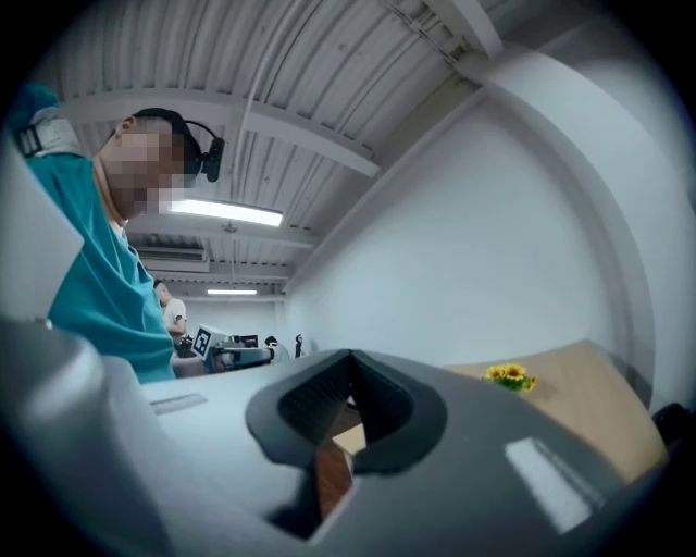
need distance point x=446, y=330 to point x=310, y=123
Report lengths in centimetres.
207.4 centimeters

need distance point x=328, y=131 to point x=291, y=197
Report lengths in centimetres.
102.8 centimeters

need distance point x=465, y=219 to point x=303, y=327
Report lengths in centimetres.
334.5 centimeters

